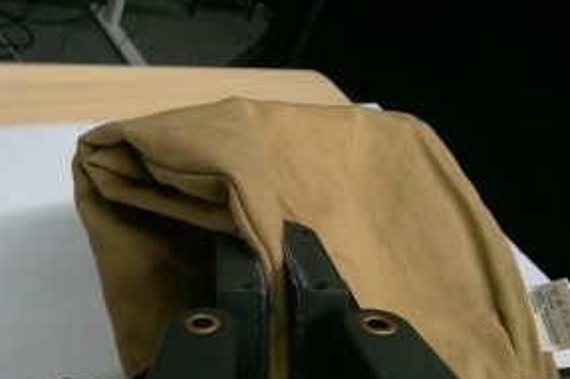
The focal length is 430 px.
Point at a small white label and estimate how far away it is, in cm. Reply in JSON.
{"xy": [559, 316], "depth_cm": 16.4}
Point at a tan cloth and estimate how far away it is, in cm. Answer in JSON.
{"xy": [231, 165], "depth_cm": 9.4}
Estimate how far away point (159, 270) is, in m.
0.13
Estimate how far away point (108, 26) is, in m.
1.67
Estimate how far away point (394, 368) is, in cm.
6.1
